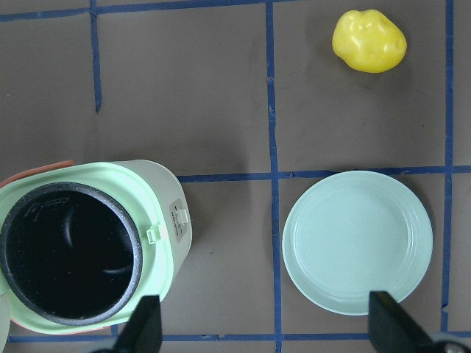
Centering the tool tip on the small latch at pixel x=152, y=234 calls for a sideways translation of 9 cm to the left.
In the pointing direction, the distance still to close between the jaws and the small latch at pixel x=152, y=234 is 16 cm.
